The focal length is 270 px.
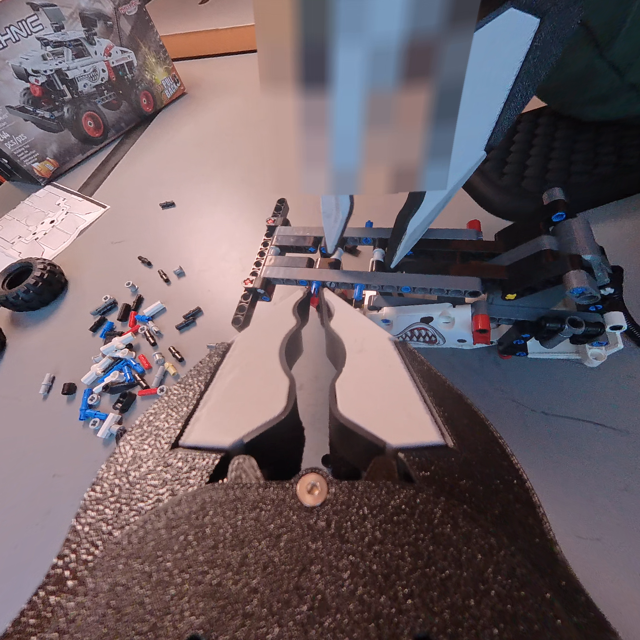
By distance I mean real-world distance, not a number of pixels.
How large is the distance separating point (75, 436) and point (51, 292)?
0.486 feet

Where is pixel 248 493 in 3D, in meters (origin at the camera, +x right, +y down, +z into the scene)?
(-0.014, 0.033, 0.051)

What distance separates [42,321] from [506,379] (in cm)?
39.4

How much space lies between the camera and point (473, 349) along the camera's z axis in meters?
0.19

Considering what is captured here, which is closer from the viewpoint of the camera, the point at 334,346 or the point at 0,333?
the point at 334,346

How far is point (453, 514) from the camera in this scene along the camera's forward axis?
1.93 inches

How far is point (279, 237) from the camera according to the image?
17.0 cm

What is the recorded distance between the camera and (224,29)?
0.47m

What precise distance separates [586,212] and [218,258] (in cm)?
32.7

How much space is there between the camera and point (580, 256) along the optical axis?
111 mm

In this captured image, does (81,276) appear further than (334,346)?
Yes

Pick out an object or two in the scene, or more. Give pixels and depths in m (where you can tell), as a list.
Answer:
- grey-and-black brick-built chassis [397,280]: 0.139 m
- small blue plastic pin [315,287]

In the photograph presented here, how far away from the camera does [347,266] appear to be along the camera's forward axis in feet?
0.77

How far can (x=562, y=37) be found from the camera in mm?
97

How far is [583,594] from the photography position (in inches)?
1.69

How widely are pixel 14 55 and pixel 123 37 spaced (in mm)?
126

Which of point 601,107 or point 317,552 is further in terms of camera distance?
point 601,107

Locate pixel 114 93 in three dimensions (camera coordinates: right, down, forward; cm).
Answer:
(-28.7, -31.6, 37.5)
